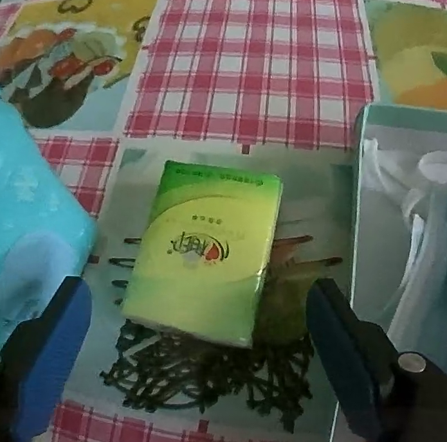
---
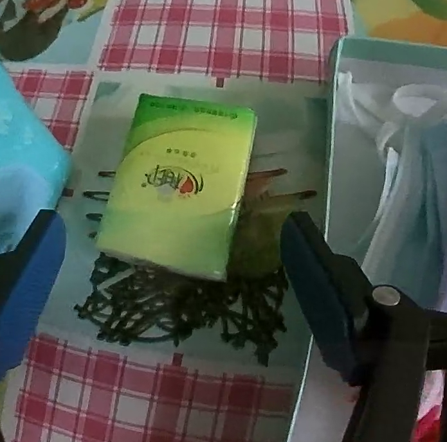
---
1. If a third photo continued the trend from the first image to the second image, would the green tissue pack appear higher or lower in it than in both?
higher
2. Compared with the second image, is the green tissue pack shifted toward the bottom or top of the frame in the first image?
bottom
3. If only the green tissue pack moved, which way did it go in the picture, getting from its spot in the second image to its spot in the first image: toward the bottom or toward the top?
toward the bottom
